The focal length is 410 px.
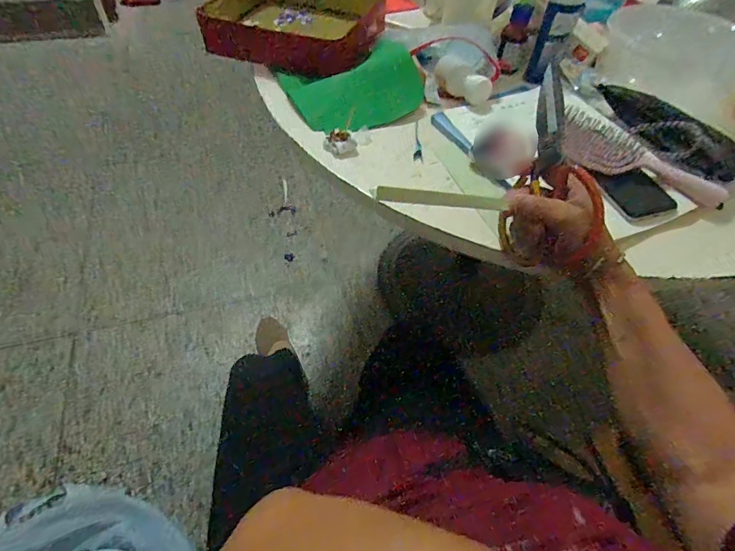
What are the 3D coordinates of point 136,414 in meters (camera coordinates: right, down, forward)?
(-0.571, 0.344, 1.017)

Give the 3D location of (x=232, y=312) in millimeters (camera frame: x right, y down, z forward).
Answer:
(-401, 110, 1223)

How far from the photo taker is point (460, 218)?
1.680 feet

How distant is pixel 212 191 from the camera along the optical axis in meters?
1.449

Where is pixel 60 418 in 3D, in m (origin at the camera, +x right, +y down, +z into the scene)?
(-0.722, 0.338, 0.969)

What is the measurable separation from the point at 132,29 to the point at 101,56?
13.3cm

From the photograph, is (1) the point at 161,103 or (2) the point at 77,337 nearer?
(2) the point at 77,337

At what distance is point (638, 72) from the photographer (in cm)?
92.6

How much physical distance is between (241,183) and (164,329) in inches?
22.66

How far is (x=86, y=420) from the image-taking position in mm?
978

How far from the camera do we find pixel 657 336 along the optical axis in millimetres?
374

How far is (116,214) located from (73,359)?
50.1 cm

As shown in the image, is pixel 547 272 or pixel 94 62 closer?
pixel 547 272

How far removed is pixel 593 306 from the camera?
403 millimetres

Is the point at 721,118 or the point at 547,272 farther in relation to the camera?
the point at 721,118

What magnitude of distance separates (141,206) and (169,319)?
44.6 cm

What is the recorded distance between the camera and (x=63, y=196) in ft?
4.166

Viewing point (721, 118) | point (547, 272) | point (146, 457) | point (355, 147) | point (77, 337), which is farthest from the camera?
point (77, 337)

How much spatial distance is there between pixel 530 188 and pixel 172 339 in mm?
1037

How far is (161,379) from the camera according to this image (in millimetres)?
1077

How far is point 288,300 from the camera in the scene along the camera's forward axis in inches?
49.55

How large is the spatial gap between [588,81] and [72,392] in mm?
1279

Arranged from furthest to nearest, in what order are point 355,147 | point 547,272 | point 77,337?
point 77,337 > point 355,147 > point 547,272
